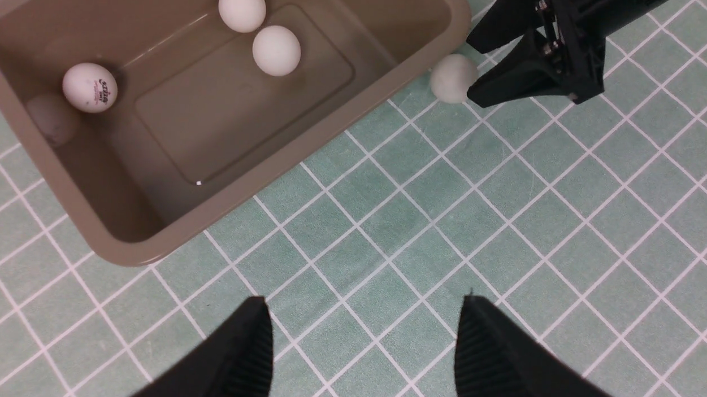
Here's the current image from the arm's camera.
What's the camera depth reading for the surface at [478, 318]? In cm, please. The camera is 10.1 cm from the surface at [478, 318].
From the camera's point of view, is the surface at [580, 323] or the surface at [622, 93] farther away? The surface at [622, 93], by depth.
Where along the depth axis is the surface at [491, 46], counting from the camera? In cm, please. Somewhere near 42.6 cm.
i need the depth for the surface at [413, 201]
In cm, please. I'd say 41.4 cm.
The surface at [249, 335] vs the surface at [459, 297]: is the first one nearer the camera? yep
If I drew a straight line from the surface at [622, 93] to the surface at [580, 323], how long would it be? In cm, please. Approximately 20.6 cm.
